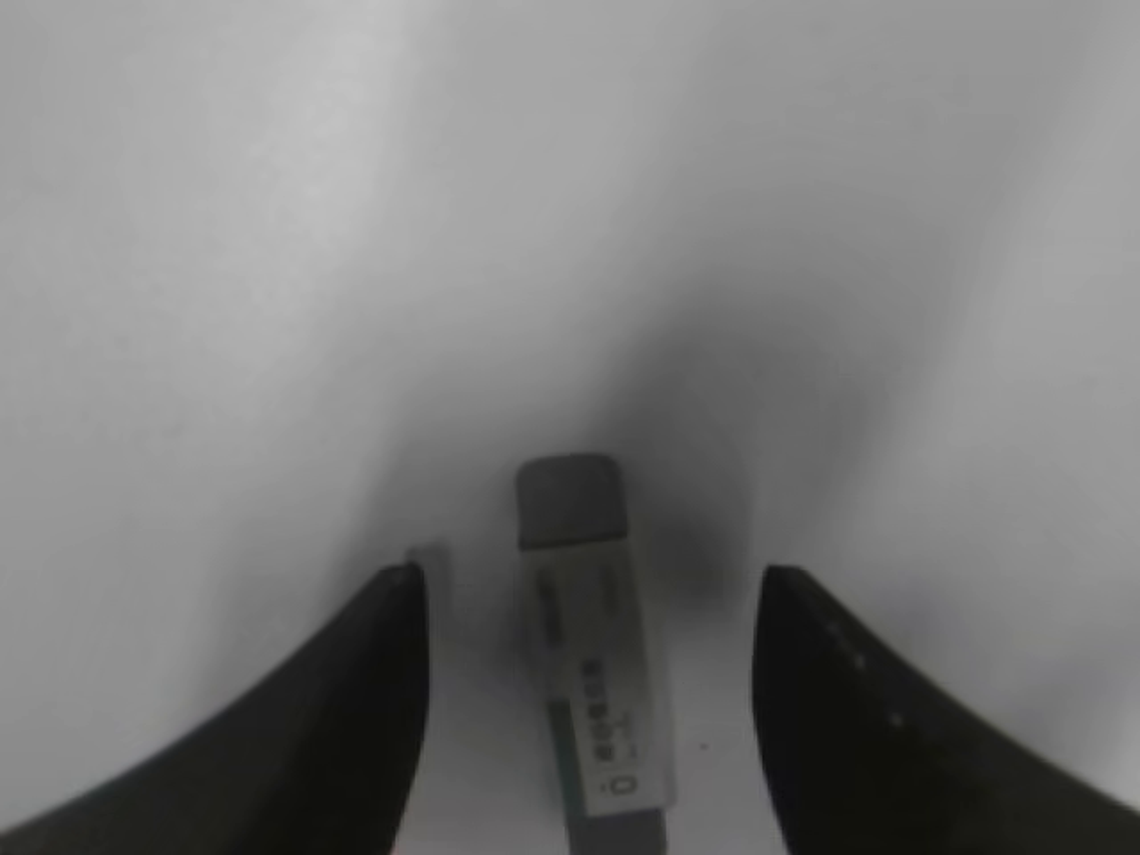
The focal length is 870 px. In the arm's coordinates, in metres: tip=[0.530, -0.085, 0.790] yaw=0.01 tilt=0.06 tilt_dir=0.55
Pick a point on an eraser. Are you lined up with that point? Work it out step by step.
Eraser: at (592, 679)
Going straight down, the gripper lands at: (590, 656)
Gap right in the image ≈ 0.000 m
Gap up in the image ≈ 0.004 m
Image right, in the arm's axes = (cos(yaw), sin(yaw)) = (cos(0.01), sin(0.01)) = (1.000, 0.010)
Image up, in the arm's axes = (-sin(yaw), cos(yaw)) = (-0.010, 1.000)
Move = gap right · image right + gap up · image up = 0.000 · (1.000, 0.010) + 0.004 · (-0.010, 1.000) = (0.000, 0.004) m
New position = tip + move = (0.530, -0.085) + (0.000, 0.004) = (0.530, -0.081) m
Length of the move = √(0.000² + 0.004²) = 0.004 m
Lined up (within 0.02 m)? 0.004 < 0.02, so yes
